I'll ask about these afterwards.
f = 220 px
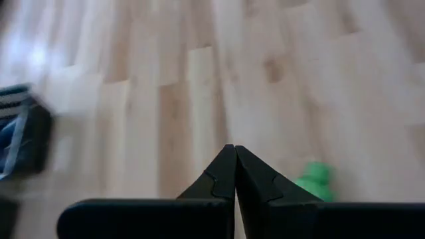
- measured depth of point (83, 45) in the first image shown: 342 mm
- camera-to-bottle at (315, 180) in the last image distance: 196 mm
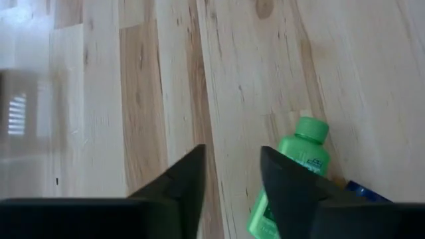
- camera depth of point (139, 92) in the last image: 216 mm
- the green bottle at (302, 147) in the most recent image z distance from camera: 158 mm
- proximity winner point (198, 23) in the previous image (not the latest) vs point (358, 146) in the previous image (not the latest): point (358, 146) in the previous image (not the latest)
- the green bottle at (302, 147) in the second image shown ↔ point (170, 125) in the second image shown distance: 117 mm
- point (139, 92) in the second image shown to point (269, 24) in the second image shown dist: 143 mm
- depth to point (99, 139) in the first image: 276 mm
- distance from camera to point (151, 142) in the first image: 263 mm
